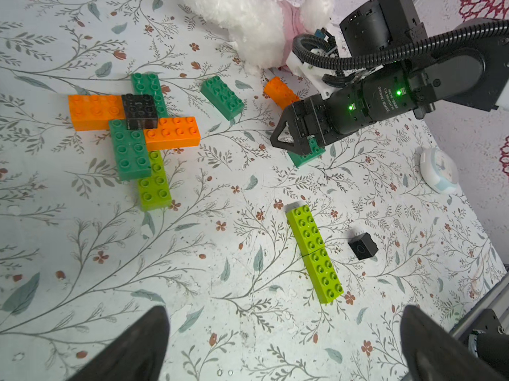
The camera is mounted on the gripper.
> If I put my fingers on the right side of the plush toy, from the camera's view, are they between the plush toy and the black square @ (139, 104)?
no
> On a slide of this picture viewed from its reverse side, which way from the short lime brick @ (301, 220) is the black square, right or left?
right
